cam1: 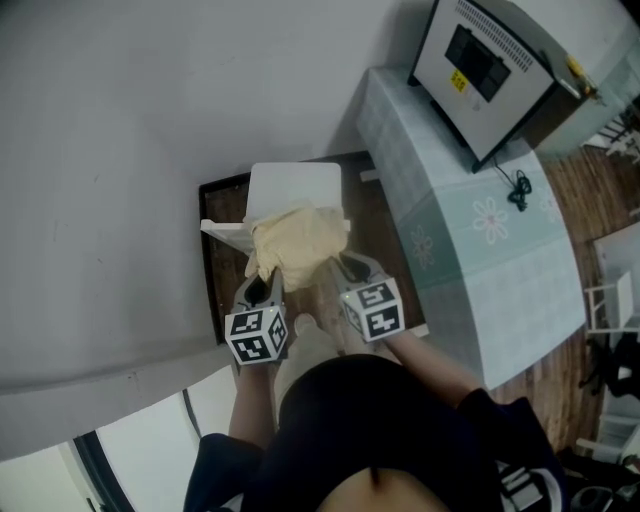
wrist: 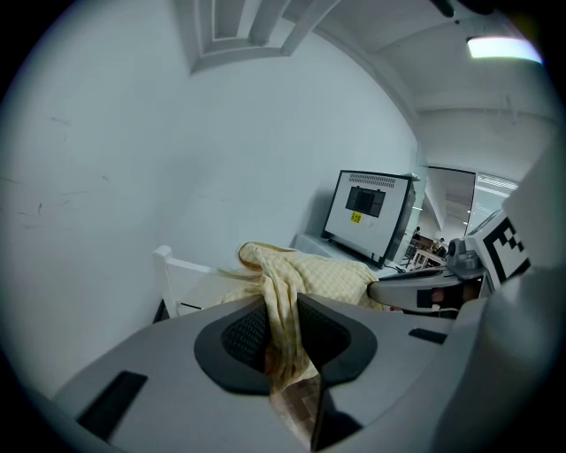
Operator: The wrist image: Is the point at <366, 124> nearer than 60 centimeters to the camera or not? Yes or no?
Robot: No
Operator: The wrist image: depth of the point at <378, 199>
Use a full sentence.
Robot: Looking through the camera, the point at <378, 199> is about 59.4 centimeters away.
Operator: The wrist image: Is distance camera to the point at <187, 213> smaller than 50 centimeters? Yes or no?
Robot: No
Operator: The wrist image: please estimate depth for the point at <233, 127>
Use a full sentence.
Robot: Seen from the camera, the point at <233, 127> lies at a depth of 62.1 centimeters.
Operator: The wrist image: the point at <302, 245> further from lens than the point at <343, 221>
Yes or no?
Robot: Yes
